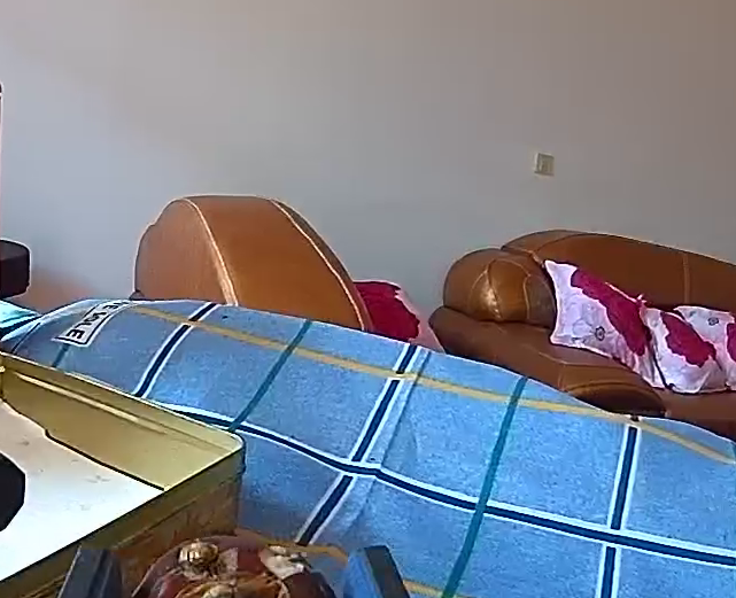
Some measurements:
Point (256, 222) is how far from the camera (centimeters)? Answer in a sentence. Point (256, 222) sits about 151.5 cm away.
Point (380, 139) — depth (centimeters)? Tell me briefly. About 270.0 cm from the camera.
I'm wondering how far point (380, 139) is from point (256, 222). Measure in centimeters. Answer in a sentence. They're about 130.2 cm apart.
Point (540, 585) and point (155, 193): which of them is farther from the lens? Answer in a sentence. Point (155, 193), it's more distant.
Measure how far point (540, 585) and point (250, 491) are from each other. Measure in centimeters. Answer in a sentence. It comes to 16.2 cm.
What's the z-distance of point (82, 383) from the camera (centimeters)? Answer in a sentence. I'd say 37.0 cm.
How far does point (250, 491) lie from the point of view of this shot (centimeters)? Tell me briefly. Maybe 36.6 cm.
